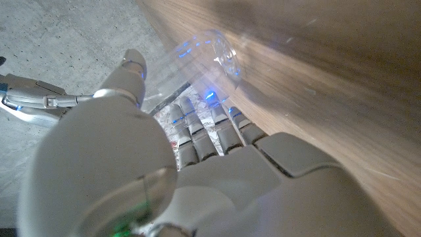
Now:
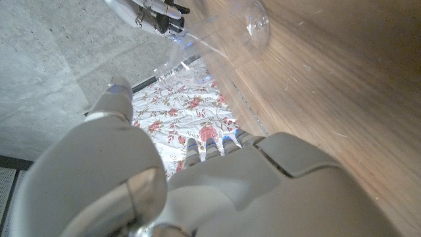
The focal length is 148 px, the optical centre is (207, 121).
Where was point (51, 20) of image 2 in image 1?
hidden
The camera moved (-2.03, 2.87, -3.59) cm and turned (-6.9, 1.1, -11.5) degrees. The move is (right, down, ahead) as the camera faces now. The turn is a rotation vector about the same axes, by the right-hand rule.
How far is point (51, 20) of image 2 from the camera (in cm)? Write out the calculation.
Match in image 1: hidden, so can't triangulate
Depth ~ 66.2 cm
